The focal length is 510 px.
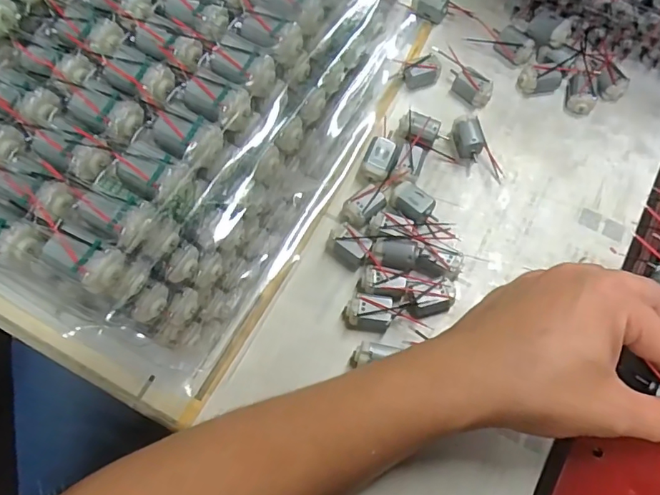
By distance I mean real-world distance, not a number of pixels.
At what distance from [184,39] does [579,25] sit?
30.5 cm

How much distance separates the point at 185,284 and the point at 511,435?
0.658 feet

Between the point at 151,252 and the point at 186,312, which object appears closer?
the point at 151,252

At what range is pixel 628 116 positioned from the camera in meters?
0.368

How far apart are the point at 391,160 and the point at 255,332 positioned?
143 mm

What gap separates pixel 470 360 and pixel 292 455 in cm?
9.0

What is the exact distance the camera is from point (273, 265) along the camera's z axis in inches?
12.78

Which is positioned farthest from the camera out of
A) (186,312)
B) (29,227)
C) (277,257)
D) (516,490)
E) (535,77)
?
(535,77)

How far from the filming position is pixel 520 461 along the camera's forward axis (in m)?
0.283

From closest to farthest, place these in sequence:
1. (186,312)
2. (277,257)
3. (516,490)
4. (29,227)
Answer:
(29,227) → (186,312) → (516,490) → (277,257)

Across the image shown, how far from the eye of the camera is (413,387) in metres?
0.229

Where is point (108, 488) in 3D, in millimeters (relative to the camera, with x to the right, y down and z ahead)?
(-103, 112, 240)

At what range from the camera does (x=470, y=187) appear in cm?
34.9

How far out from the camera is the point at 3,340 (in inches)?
15.62

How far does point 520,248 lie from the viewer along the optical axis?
1.084ft

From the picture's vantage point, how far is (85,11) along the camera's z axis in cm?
23.7

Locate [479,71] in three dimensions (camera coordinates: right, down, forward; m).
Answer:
(0.114, -0.134, 0.382)

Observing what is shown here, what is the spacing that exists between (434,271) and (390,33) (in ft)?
0.673

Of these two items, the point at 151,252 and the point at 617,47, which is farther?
the point at 617,47

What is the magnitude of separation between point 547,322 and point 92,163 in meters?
0.210

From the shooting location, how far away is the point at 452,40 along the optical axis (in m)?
0.395

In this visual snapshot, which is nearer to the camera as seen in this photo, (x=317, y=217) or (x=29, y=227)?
(x=29, y=227)

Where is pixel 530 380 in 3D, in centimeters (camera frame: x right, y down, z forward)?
(8.9, 5.9, 22.0)
